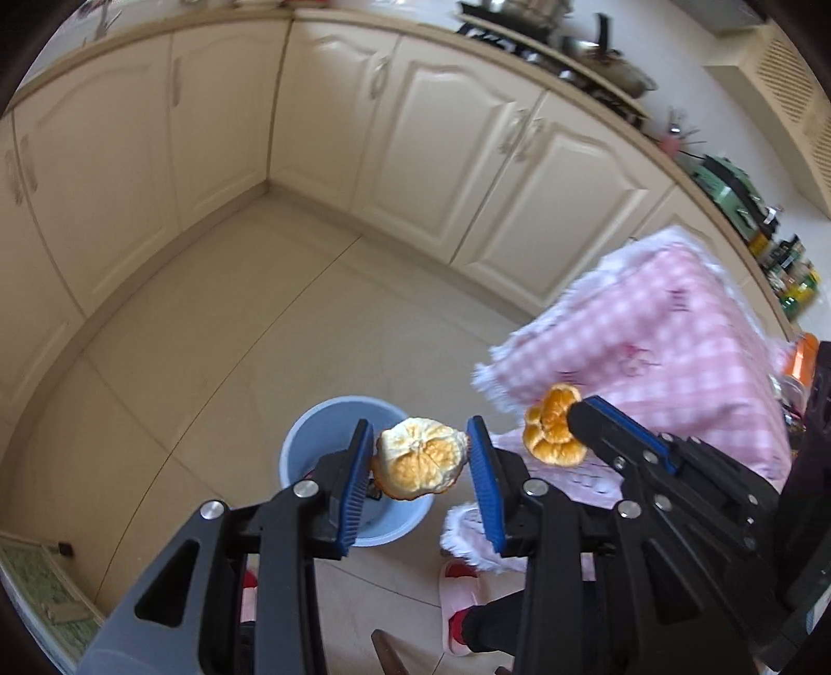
For the pink checked cloth @ [665, 338] to be centred across the width of the image, it must move to the left.
Against the pink checked cloth @ [665, 338], in depth from the camera, the light blue bin @ [312, 442] is farther.
The answer for where the light blue bin @ [312, 442] is vertically in the image relative to the pink slipper @ [457, 587] is up.
